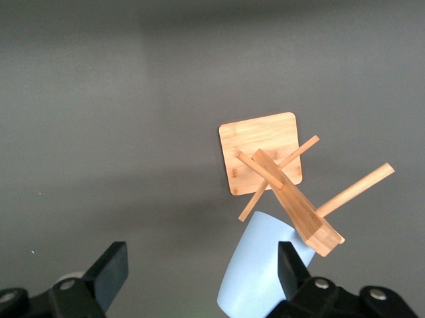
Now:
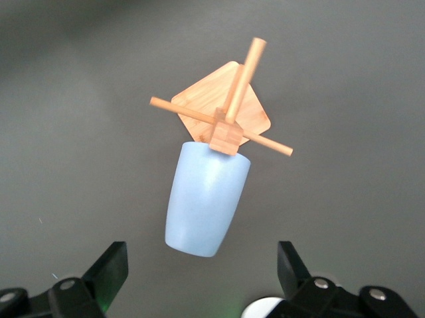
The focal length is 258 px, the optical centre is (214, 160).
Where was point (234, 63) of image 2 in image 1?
[291, 115]
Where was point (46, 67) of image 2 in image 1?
[107, 50]
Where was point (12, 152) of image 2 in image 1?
[38, 118]
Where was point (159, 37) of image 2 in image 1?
[230, 63]
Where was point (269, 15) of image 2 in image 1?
[338, 82]
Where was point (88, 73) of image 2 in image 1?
[148, 70]
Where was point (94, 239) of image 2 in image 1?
[90, 230]
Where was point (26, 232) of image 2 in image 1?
[21, 201]
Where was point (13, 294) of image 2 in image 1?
on the gripper
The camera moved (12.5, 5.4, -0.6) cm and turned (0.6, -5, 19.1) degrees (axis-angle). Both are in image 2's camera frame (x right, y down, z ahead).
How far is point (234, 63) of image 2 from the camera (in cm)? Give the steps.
In image 1: (291, 115)
Lens distortion: small
With the camera's turn undone = (291, 115) rotated by (-0.6, 5, -19.1) degrees = (296, 89)
Parallax in x = 296 - 234 = 62 px
Pixels from centre = 296 - 214 = 82 px
Depth = (focal length * move right - pixels from centre * move ahead) / parallax = (258 * 12.5 - 82 * (-0.6)) / 62 = (3225 - (-49.2)) / 62 = 3274.2 / 62 = 52.8 cm
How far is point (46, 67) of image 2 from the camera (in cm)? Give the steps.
In image 1: (107, 50)
Lens distortion: small
With the camera's turn undone = (107, 50) rotated by (-0.6, 5, -19.1) degrees = (104, 93)
Parallax in x = 104 - 46 = 58 px
Pixels from centre = 104 - 214 = -110 px
Depth = (focal length * move right - pixels from centre * move ahead) / parallax = (258 * 12.5 - (-110) * (-0.6)) / 58 = (3225 - 66) / 58 = 3159 / 58 = 54.5 cm
